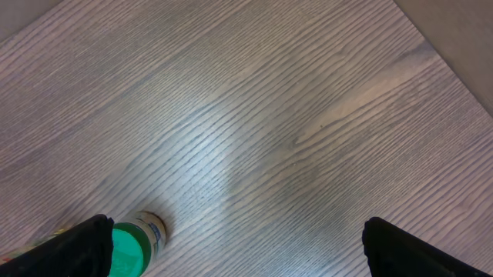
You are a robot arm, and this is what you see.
* **in-hand camera vertical offset from the tool axis to the green-lidded jar (mm; use signs: + is up):** -139
* **left/right shift for the green-lidded jar (mm; count right as positive):** -117
* **forward distance from fingertips along the gripper's pointing direction to the green-lidded jar (mm):** 135
